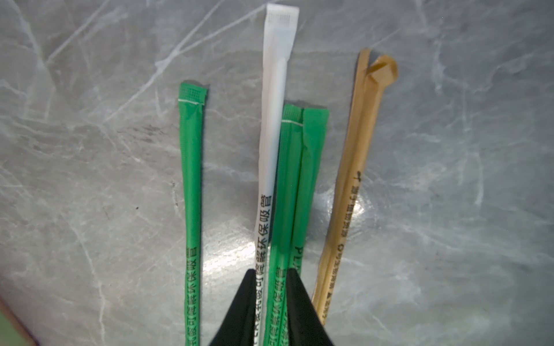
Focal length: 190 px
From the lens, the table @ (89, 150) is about 10.9 centimetres away.
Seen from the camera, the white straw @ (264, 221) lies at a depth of 10.5 centimetres.
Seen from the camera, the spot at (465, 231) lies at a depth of 10.4 centimetres.
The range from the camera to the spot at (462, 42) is 8.7 centimetres.
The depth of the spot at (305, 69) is 9.3 centimetres.
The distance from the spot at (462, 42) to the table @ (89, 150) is 19.3 centimetres.
